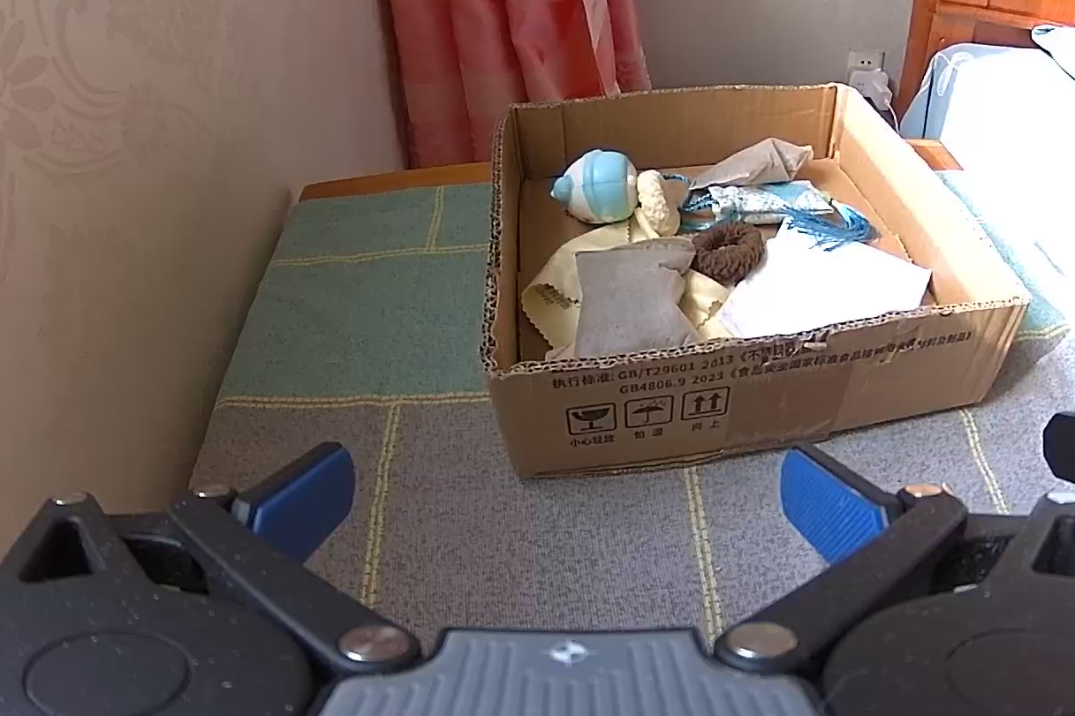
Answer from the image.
<question>Would you say the blue-white round toy located at (597, 188) is wider than 10 cm?</question>
<answer>no</answer>
<question>What's the distance to the blue-white round toy located at (597, 188) from the camera position?</question>
<answer>approx. 39.1 cm</answer>
<question>Which is closer to where the photo was taken from, the cardboard box located at (705, 400) or the brown scrunchie located at (730, 252)?</question>
<answer>the cardboard box</answer>
